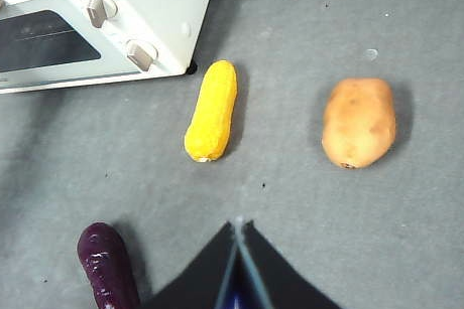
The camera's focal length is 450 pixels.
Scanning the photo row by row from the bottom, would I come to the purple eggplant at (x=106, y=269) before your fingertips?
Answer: yes
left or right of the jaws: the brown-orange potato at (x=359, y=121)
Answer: right
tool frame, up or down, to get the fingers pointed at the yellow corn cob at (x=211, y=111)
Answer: down
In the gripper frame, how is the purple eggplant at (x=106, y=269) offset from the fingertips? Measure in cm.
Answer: 13.3 centimetres to the left, 20.6 centimetres down, 26.0 centimetres forward
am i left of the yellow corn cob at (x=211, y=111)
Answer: no
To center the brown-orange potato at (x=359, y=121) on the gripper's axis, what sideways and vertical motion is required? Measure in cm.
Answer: 10.2 centimetres to the right, 5.1 centimetres down
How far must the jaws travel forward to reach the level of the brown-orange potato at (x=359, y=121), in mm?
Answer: 257 millimetres
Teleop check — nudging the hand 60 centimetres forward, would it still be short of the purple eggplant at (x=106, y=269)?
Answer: no
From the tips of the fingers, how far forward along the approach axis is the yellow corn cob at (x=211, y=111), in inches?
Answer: 14.0 inches
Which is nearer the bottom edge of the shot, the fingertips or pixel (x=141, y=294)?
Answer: pixel (x=141, y=294)
